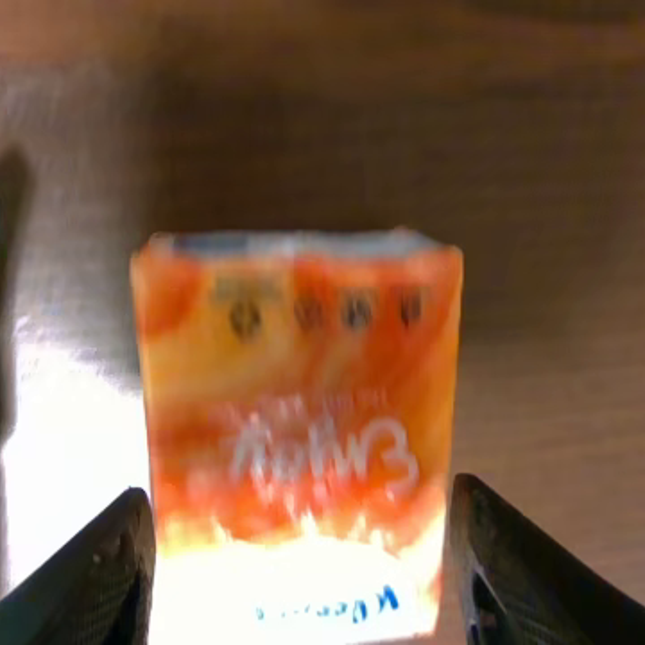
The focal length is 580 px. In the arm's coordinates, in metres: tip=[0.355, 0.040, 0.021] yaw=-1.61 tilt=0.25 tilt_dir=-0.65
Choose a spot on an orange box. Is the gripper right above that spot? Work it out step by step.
Orange box: at (300, 323)
Going straight down, the gripper lands at: (287, 533)
Gap right in the image: about 0.002 m
Gap up in the image: about 0.036 m
Image right, in the arm's axes = (cos(yaw), sin(yaw)) = (cos(-1.61), sin(-1.61)) = (-0.039, -0.999)
Image up, in the arm's axes = (-sin(yaw), cos(yaw)) = (0.999, -0.039)
Move = gap right * image right + gap up * image up = 0.002 * (-0.039, -0.999) + 0.036 * (0.999, -0.039) = (0.036, -0.003) m
Goal = tip + move = (0.355, 0.040) + (0.036, -0.003) = (0.391, 0.037) m
Length of the move = sqrt(0.036^2 + (-0.003)^2) = 0.036 m
Lined up (within 0.02 m)? 0.036 >= 0.02, so no
